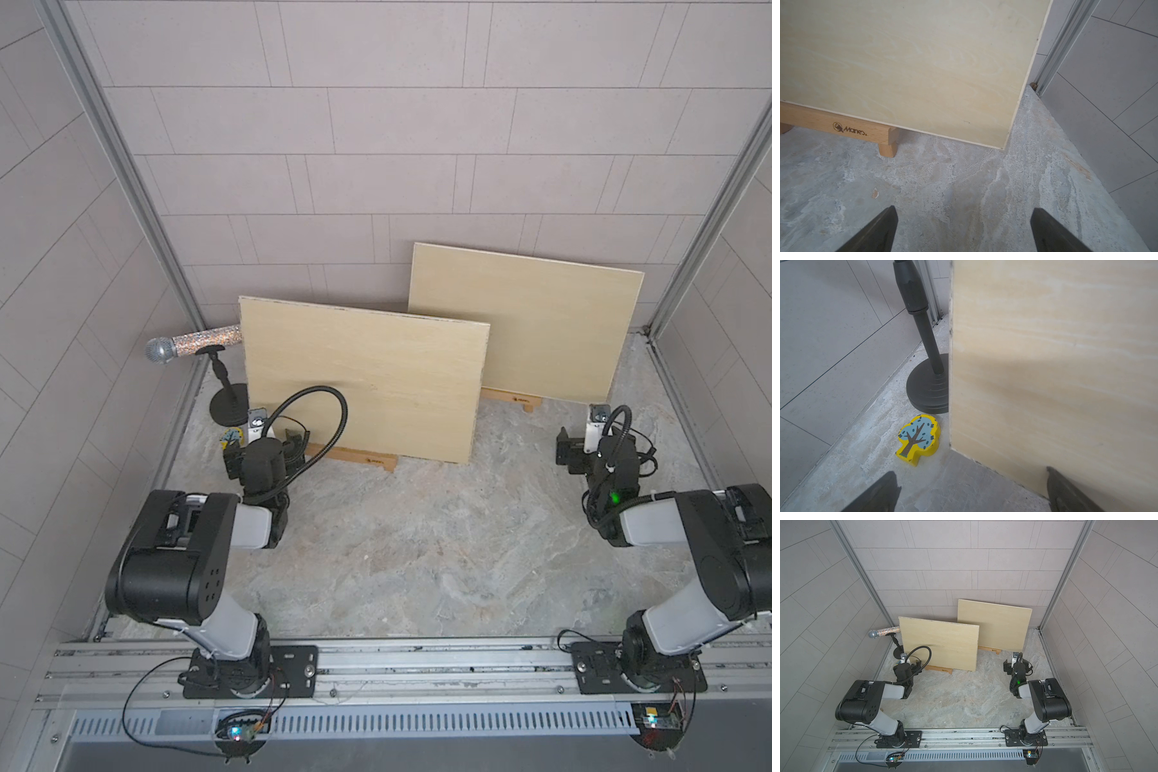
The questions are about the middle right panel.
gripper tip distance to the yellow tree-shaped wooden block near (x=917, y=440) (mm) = 126
